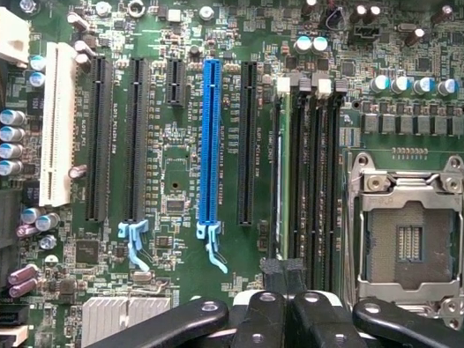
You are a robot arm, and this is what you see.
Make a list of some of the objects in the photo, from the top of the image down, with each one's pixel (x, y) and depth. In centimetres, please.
black expansion slot: [248, 85], 19.2 cm
black expansion slot: [138, 85], 18.6 cm
black expansion slot: [175, 87], 18.9 cm
white expansion slot: [59, 96], 18.3 cm
black memory slot: [335, 101], 19.0 cm
black expansion slot: [300, 114], 19.6 cm
black expansion slot: [100, 122], 18.5 cm
black memory slot: [319, 168], 19.8 cm
black memory slot: [274, 211], 19.6 cm
blue expansion slot: [208, 226], 18.6 cm
black memory slot: [311, 258], 19.7 cm
silver heatsink: [103, 317], 18.2 cm

